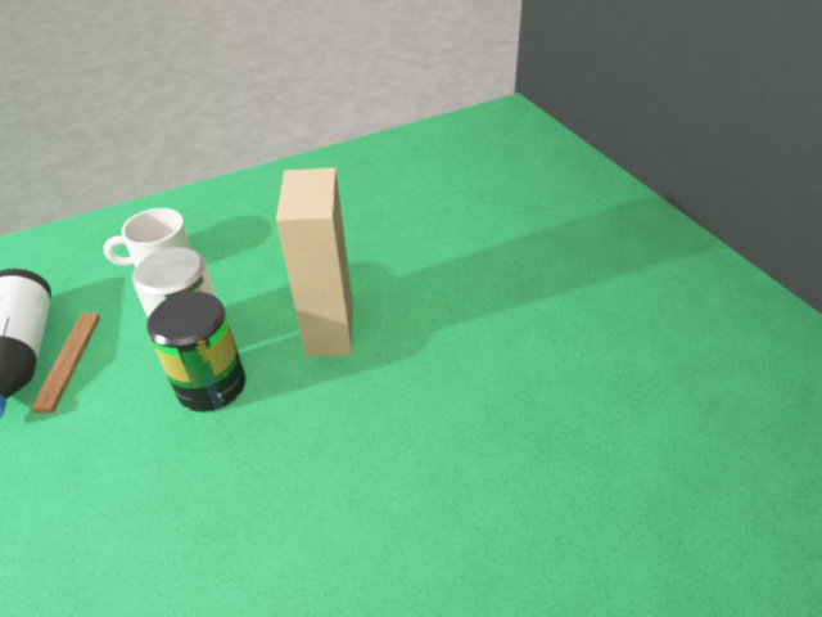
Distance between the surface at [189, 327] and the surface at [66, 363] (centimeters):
20.9 centimeters
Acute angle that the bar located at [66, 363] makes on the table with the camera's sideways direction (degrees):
89 degrees
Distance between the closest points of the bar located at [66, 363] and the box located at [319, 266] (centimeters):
25.2 centimeters
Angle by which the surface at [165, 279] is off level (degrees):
0 degrees
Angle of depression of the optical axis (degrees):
44 degrees
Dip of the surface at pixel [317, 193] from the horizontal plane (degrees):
0 degrees
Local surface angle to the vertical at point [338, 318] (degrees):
0 degrees
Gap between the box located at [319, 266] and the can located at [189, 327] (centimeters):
6.8 centimeters
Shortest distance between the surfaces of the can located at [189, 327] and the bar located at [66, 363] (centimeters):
12.3 centimeters
